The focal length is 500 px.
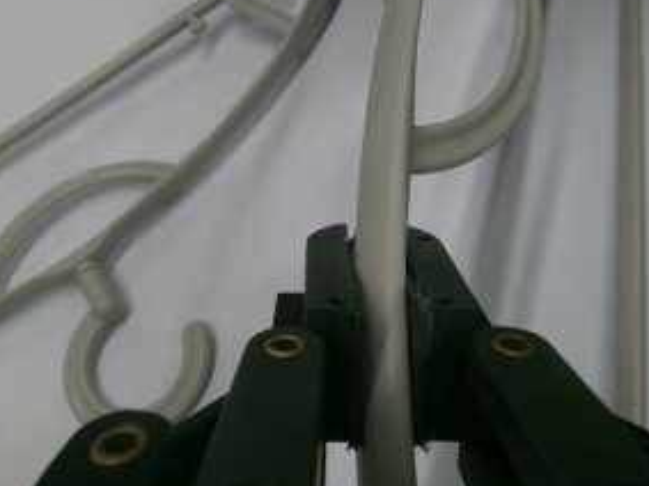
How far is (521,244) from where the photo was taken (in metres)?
0.202

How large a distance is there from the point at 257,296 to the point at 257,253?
2.1 cm

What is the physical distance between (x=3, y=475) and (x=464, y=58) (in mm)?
277

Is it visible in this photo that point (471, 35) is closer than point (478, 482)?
No

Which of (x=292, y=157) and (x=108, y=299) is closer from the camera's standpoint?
(x=108, y=299)

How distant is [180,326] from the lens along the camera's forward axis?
0.213 meters

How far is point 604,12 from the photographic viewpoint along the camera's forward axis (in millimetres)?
242

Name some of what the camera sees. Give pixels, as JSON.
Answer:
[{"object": "grey hanger", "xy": [386, 193]}]

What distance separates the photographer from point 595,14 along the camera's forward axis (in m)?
0.243

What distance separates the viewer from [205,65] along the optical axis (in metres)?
0.278

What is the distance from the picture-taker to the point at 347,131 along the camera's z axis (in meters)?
0.241

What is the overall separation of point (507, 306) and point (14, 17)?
14.07 inches

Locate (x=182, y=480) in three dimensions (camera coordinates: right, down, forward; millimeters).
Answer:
(-17, 29, 60)

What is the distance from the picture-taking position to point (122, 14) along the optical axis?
0.309 metres

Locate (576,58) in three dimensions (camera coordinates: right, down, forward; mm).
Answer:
(119, -87, 234)

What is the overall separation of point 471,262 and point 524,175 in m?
0.047

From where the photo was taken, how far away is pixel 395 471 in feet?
0.252

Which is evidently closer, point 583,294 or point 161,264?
point 583,294
